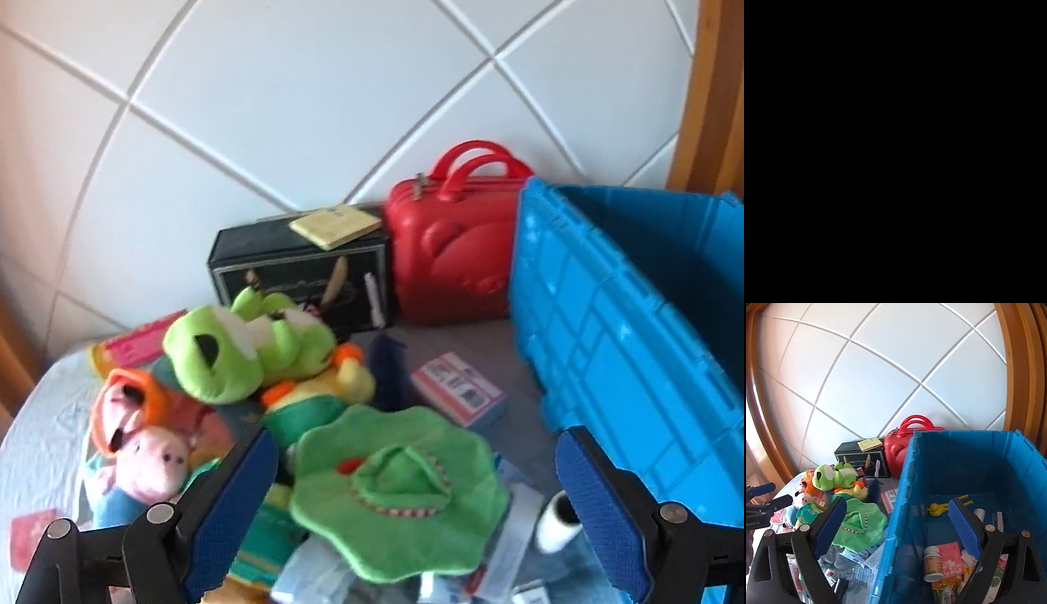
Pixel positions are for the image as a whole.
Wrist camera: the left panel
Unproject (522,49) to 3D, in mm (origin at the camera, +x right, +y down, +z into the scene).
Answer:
(235, -429, 544)

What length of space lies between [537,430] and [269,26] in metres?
0.704

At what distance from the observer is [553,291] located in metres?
0.400

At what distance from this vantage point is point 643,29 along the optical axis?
0.507m

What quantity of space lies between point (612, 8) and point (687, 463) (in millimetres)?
747

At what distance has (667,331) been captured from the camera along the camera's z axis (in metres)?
0.241

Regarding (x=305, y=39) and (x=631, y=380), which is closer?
(x=631, y=380)

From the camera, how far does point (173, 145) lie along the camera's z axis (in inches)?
22.16

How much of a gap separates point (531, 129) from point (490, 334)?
37.9 cm

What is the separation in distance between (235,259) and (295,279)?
0.098 metres

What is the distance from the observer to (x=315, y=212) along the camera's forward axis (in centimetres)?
66.7

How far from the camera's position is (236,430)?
0.456m

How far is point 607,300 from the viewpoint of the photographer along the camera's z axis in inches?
11.83

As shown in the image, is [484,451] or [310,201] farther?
[310,201]

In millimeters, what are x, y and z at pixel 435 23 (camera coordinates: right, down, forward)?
(82, -433, 510)

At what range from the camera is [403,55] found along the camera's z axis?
539mm

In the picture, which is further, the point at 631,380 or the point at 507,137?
the point at 507,137
